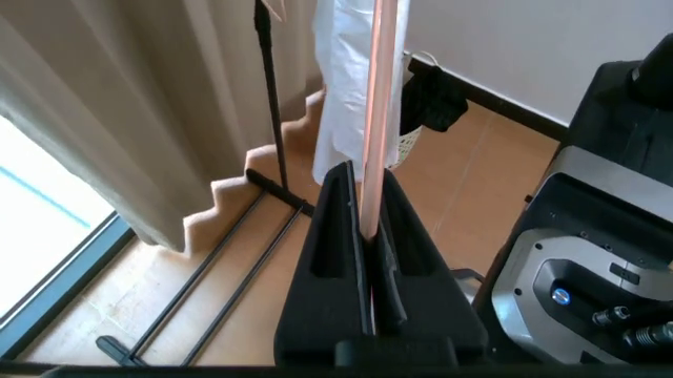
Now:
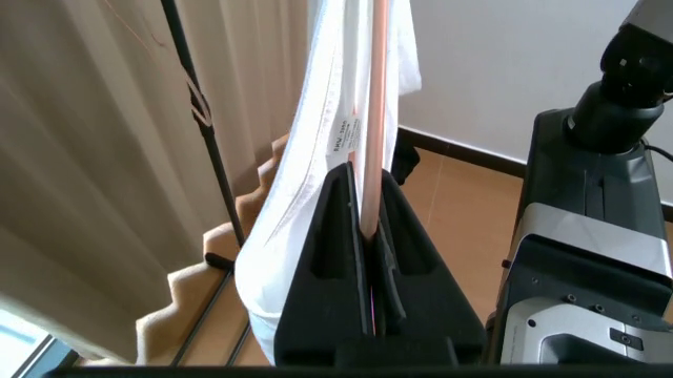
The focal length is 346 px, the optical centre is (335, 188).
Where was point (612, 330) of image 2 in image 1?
[613, 264]
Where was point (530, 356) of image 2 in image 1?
[528, 271]
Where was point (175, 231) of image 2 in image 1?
[223, 142]
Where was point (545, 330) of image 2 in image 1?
[549, 253]
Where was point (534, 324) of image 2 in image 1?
[540, 248]
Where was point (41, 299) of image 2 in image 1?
[112, 177]
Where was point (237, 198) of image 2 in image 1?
[282, 124]
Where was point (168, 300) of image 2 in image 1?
[211, 204]
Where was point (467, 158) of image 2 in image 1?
[519, 117]
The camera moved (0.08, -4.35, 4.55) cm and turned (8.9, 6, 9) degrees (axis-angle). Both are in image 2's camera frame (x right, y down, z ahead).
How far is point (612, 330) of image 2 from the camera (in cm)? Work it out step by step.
Same point in image 1: (613, 264)
Lens distortion: small
Without the rotation = (613, 264) rotated by (-8.9, -6, -9) degrees = (578, 273)
Parallax in y = 273 − 330 = -57 px
Pixels from centre = 273 − 188 = 85 px
Depth = (focal length × move down − pixels from centre × move ahead) ÷ parallax = (346 × (-4.35) − 85 × 4.55) ÷ (-57) = (-1505.1 − 386.75) ÷ (-57) = -1891.85 ÷ (-57) = 33.2 cm
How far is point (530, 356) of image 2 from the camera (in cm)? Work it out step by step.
Same point in image 1: (528, 271)
Lens distortion: small
Without the rotation = (528, 271) rotated by (-8.9, -6, -9) degrees = (504, 295)
Parallax in y = 295 − 356 = -61 px
Pixels from centre = 295 − 188 = 107 px
Depth = (focal length × move down − pixels from centre × move ahead) ÷ parallax = (346 × (-4.35) − 107 × 4.55) ÷ (-61) = (-1505.1 − 486.85) ÷ (-61) = -1991.95 ÷ (-61) = 32.7 cm
